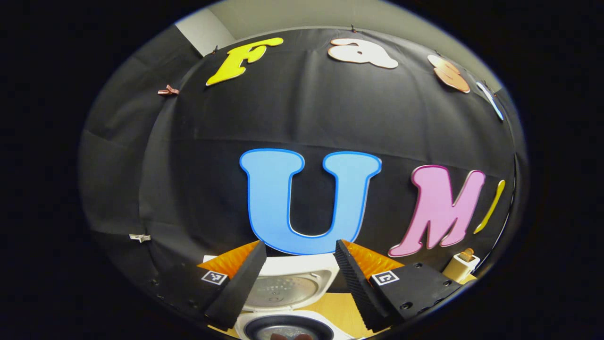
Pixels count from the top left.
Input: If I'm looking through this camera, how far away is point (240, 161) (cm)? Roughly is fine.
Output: 37
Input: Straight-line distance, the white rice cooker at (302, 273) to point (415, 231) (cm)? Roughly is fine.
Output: 32
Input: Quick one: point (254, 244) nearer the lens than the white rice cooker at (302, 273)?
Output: yes
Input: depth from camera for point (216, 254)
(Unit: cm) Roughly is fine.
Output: 40
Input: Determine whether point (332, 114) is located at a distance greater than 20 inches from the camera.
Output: no
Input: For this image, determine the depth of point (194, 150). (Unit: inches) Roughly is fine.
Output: 16
